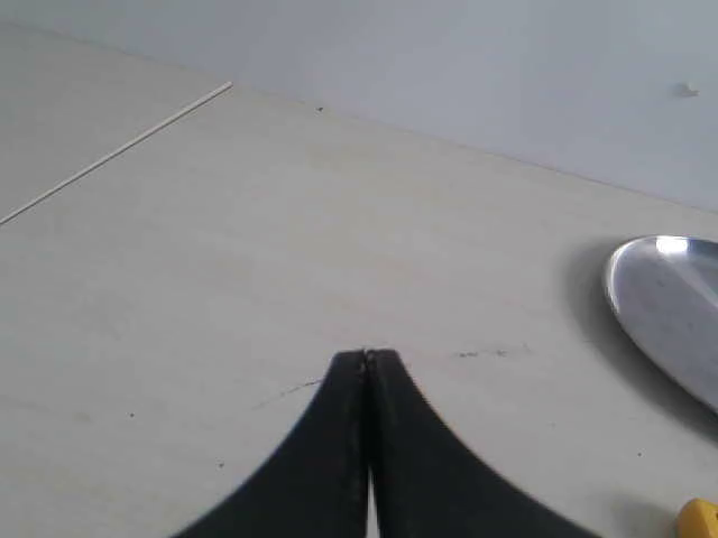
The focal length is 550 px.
Need to know the nearer one: point (653, 98) or point (288, 94). point (653, 98)
Where along the depth axis is point (226, 504), counting from the camera in cm? Round it. 7 cm
What's the distance from my viewpoint to point (215, 38) in cm? Round it. 69 cm
